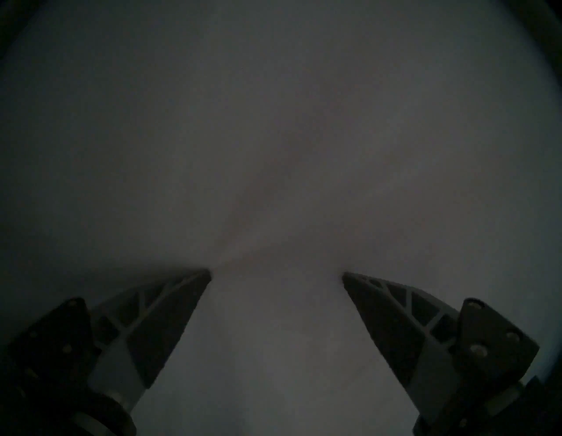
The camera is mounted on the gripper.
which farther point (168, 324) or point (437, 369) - Point (168, 324).
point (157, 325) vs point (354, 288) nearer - Point (157, 325).
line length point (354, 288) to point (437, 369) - 0.055 meters.
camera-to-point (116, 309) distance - 0.065 meters.
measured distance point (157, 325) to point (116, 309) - 0.015 meters.
